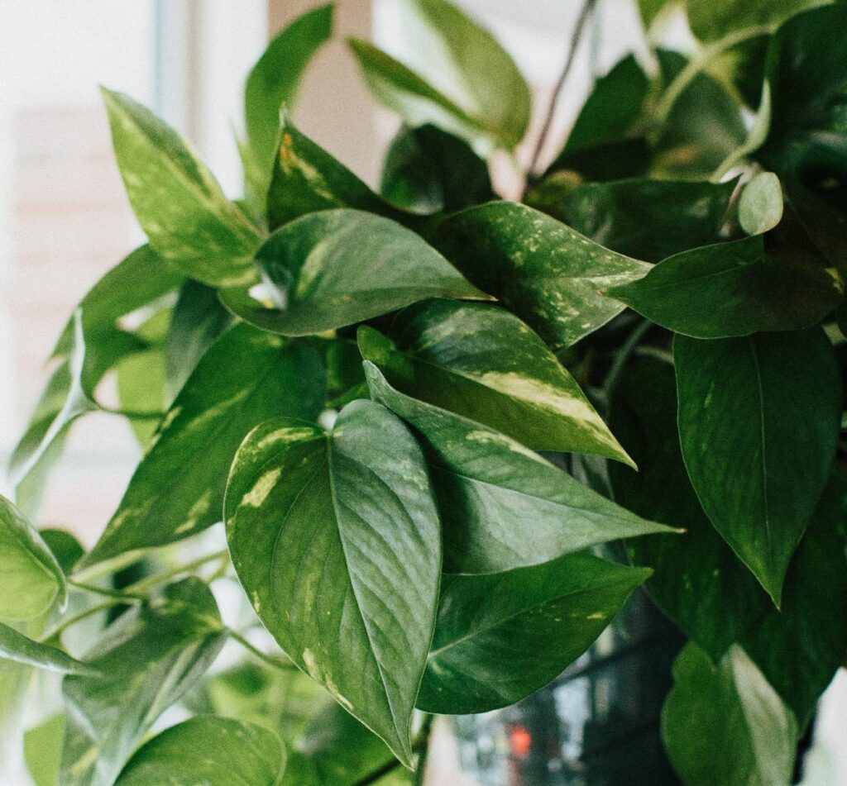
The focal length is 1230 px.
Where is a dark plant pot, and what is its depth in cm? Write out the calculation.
Pixel: (585, 716)
Endpoints: (481, 783), (681, 645)
Apparent size = sqrt((681 - 481)^2 + (783 - 645)^2) = 243 px
Real size ≈ 9.5 cm
Distance = focal length * real size / apparent size = 1230 * 9.5 / 243 = 48.1 cm
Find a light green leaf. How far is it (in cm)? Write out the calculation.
Pixel: (342, 556)
Endpoints: (307, 424), (403, 761)
Apparent size = sqrt((403 - 307)^2 + (761 - 424)^2) = 350 px
Real size ≈ 9.3 cm
Distance = focal length * real size / apparent size = 1230 * 9.3 / 350 = 32.7 cm
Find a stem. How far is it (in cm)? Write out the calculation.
Pixel: (260, 654)
Endpoints: (228, 633), (290, 670)
Apparent size = sqrt((290 - 228)^2 + (670 - 633)^2) = 72 px
Real size ≈ 2.5 cm
Distance = focal length * real size / apparent size = 1230 * 2.5 / 72 = 42.7 cm
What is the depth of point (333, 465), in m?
0.345
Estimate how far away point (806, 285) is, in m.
0.363
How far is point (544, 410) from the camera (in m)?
0.340
